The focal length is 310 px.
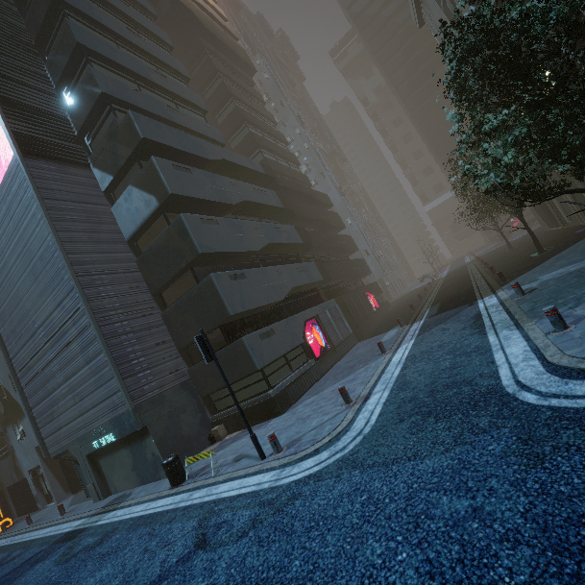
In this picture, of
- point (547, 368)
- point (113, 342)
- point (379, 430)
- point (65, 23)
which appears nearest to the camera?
point (547, 368)

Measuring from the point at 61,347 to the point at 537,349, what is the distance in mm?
17332

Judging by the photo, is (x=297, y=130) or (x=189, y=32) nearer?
(x=189, y=32)

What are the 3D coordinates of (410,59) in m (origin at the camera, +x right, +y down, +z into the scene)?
(24.07, -47.51, 63.17)

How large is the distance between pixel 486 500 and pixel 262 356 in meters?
10.1

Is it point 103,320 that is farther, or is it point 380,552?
point 103,320

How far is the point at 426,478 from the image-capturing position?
434 cm

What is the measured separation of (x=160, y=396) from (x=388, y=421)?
10.00 meters

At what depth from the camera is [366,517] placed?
4.20m

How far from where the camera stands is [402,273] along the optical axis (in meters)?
70.0

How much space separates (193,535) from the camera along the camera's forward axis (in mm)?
6273

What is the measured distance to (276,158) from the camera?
3214cm

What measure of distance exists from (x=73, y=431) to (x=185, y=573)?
12.9 metres

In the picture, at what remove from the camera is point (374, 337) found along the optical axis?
19.7 metres

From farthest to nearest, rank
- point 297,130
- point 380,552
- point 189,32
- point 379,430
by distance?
point 297,130 → point 189,32 → point 379,430 → point 380,552

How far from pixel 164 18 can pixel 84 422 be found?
34951 mm

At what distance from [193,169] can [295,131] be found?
143 ft

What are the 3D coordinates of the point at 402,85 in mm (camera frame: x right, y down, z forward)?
(22976, -43110, 64430)

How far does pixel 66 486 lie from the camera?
68.6 feet

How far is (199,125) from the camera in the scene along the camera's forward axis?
20713 millimetres

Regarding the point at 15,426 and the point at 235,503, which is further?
the point at 15,426

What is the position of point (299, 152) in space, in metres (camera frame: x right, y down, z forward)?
(1.17, -24.30, 53.59)

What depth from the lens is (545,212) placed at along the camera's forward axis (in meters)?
27.2
